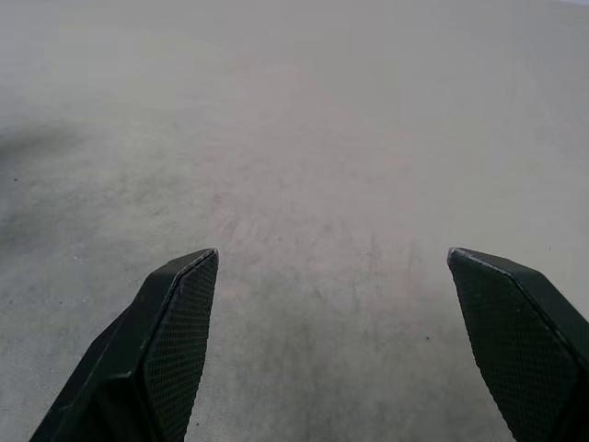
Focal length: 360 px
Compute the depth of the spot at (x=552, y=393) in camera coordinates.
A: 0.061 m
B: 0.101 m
A: 0.061 m
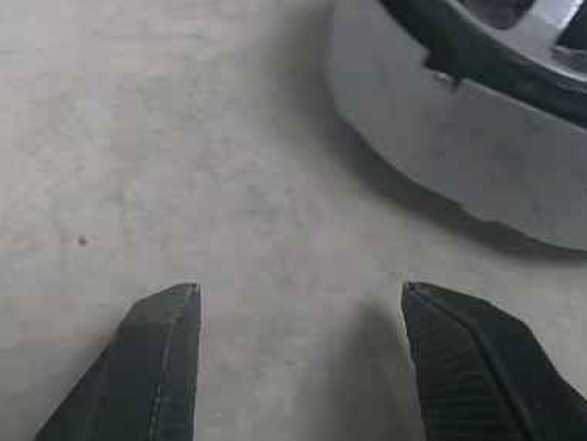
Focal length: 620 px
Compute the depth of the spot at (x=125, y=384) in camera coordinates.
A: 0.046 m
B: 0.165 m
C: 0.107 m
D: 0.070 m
D: 0.070 m
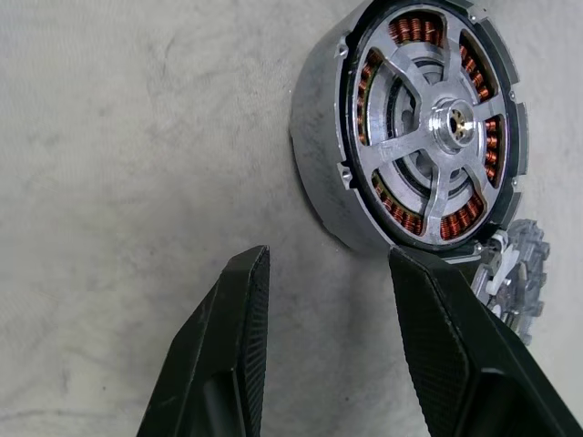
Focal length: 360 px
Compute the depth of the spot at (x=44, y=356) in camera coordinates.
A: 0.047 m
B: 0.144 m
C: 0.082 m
C: 0.082 m
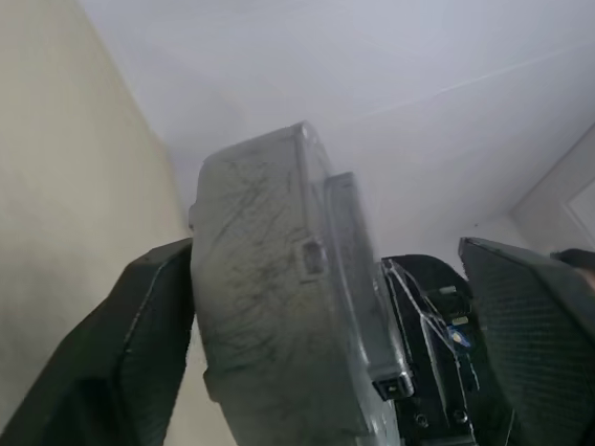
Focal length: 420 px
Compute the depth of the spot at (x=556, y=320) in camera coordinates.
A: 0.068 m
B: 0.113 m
A: 0.068 m
